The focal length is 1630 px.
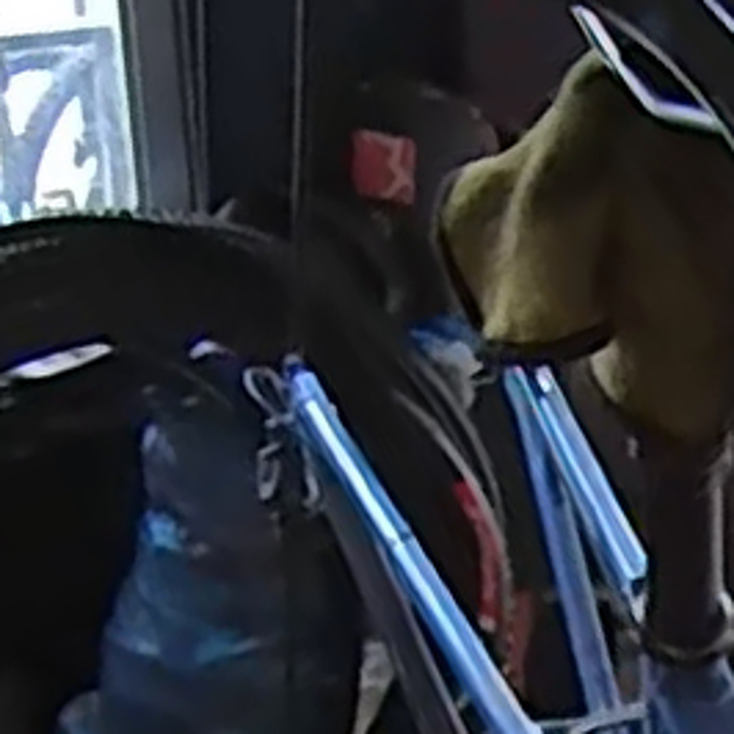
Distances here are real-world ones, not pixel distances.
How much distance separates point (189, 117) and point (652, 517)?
109.6cm

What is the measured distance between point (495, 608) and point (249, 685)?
0.242 metres

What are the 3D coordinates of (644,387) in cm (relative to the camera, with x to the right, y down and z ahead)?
(9.4, 0.7, 56.0)

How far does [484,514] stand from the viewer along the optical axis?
4.838 feet

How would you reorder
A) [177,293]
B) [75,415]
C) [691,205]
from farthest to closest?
[75,415]
[177,293]
[691,205]

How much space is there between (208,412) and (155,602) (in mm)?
194

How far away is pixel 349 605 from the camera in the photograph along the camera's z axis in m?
1.594

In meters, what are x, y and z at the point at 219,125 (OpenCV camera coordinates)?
(-0.148, -0.242, 1.618)

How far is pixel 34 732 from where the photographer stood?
5.954ft

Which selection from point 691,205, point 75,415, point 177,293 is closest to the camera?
point 691,205

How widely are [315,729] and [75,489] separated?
0.349m

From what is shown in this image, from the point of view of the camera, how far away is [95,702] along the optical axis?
168.4cm

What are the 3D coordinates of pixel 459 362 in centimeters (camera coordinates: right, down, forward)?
(8.9, -0.4, 158.2)

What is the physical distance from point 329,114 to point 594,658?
27.30 inches

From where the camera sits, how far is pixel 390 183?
1.647 meters

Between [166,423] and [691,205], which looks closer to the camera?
[691,205]

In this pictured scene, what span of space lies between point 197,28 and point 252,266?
0.294 m

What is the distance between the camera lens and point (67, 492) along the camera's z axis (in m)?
1.691

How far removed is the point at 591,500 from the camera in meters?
1.111

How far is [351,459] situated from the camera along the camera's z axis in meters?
1.075

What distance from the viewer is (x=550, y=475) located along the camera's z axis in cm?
113.9

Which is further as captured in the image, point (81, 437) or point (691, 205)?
point (81, 437)
